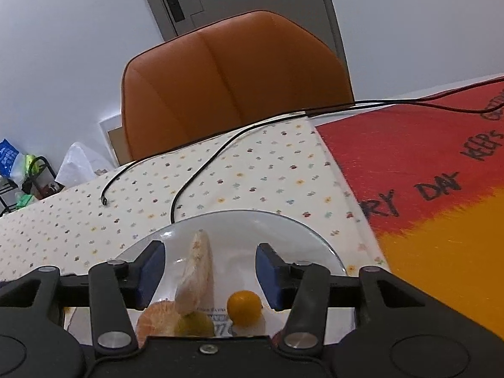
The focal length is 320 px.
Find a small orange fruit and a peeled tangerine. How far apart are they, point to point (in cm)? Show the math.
Small orange fruit: at (244, 307), depth ≈ 19.6 cm
Peeled tangerine: at (195, 274), depth ≈ 20.9 cm
Gap in the image plane ≈ 3.8 cm
Depth gap = 20.9 - 19.6 = 1.3 cm
Total distance = √(gap in the image plane² + depth gap²) = √(3.8² + 1.3²) = 4.0 cm
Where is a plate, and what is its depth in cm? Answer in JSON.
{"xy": [306, 244], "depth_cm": 21.2}
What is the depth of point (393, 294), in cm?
7.4
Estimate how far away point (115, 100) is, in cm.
166.6
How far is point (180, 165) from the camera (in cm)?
45.7
